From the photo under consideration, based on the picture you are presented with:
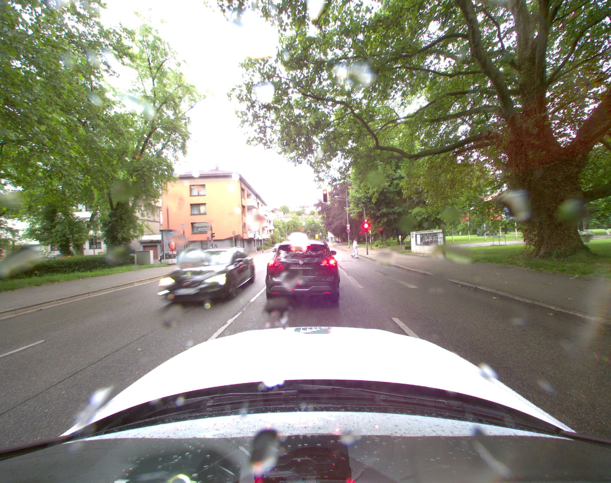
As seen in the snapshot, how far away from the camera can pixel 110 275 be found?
41.1 feet

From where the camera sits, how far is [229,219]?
3390 centimetres

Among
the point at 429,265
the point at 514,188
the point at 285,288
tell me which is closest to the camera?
the point at 285,288

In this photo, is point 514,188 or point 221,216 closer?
point 514,188

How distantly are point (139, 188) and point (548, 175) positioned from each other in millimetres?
21728

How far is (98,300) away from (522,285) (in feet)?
42.0

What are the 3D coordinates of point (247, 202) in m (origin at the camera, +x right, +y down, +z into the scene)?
(-10.84, -6.37, 39.49)

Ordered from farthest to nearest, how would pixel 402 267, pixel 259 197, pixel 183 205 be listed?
pixel 259 197
pixel 183 205
pixel 402 267

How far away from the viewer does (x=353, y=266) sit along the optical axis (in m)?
13.8

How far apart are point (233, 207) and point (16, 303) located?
2795cm

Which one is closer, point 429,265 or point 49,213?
point 429,265

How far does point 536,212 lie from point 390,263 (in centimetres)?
707

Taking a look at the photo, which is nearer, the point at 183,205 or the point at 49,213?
the point at 49,213

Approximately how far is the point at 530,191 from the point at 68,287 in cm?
1903

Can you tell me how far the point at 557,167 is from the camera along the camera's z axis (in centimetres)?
916

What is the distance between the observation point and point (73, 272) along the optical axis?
14180 millimetres

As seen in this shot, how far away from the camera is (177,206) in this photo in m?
33.6

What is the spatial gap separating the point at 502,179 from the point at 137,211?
22.5 meters

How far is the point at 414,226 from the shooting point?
3164 centimetres

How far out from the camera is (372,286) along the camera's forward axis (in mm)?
7665

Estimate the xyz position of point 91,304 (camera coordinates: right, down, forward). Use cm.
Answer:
(-660, 191, 691)

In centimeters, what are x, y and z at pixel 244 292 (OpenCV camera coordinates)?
(-205, 162, 720)

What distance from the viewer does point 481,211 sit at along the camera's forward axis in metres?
17.3
